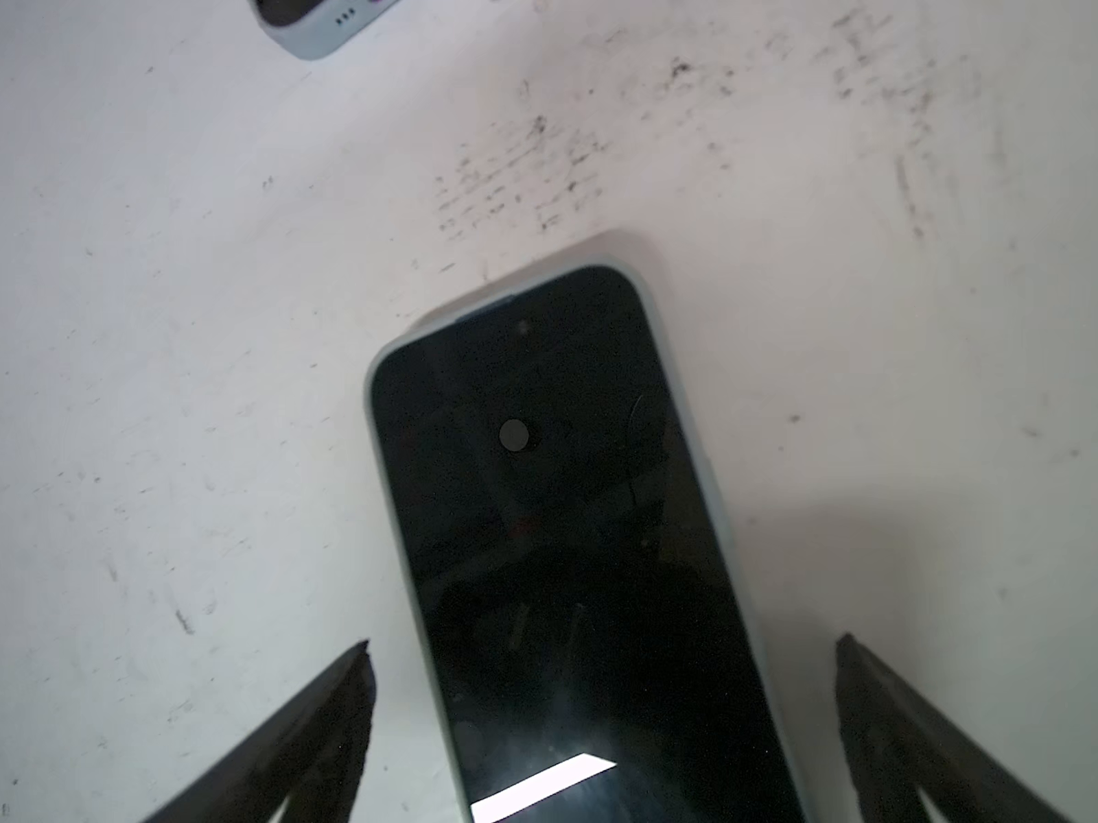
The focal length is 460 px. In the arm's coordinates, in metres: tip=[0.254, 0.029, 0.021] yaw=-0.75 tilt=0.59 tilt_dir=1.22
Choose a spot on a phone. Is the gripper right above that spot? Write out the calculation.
Phone: pixel (605, 710)
Spot straight below the gripper: (614, 655)
Gap right in the picture: about -0.002 m
Gap up in the picture: about -0.011 m
Picture right, in the arm's axes = (cos(yaw), sin(yaw)) = (cos(-0.75), sin(-0.75)) = (0.732, -0.682)
Picture up, in the arm's axes = (-sin(yaw), cos(yaw)) = (0.682, 0.732)
Move = gap right * picture right + gap up * picture up = -0.002 * (0.732, -0.682) + (-0.011) * (0.682, 0.732) = (-0.009, -0.007) m
New position = tip + move = (0.254, 0.029) + (-0.009, -0.007) = (0.245, 0.022) m
Distance to move = sqrt((-0.009)^2 + (-0.007)^2) = 0.011 m
Lined up (within 0.02 m)? 0.011 < 0.02, so yes
